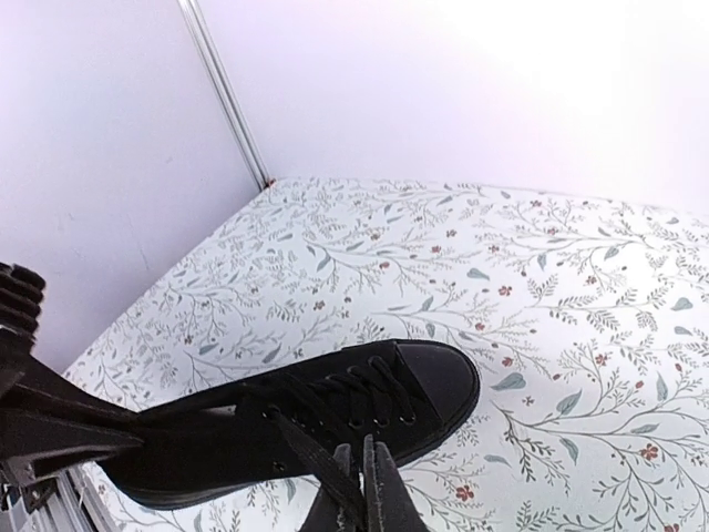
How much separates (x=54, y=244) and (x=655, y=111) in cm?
101.0

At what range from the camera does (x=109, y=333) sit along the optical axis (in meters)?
0.592

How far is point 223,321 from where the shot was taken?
525 millimetres

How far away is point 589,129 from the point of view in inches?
17.52

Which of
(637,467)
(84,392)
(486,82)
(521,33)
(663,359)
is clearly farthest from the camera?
(486,82)

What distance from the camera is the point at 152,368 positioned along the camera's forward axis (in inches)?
19.06

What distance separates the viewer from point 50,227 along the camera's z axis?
21.68 inches

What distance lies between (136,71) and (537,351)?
33.31 inches

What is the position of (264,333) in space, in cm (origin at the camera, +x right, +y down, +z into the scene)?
(-12.0, 9.1, 48.1)

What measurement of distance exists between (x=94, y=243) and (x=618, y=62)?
0.933 meters

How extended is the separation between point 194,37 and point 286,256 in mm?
568

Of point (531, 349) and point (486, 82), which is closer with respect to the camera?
point (531, 349)

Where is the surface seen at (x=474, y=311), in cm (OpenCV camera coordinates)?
(13.3, 5.4, 40.7)

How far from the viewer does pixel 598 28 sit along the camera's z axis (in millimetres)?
348

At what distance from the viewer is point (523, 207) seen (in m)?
0.530

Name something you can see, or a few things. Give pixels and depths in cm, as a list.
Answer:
- all-black low-top shoe [421,382]: 23.3 cm

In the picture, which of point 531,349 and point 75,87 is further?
point 75,87

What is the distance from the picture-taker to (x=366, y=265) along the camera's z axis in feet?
1.750
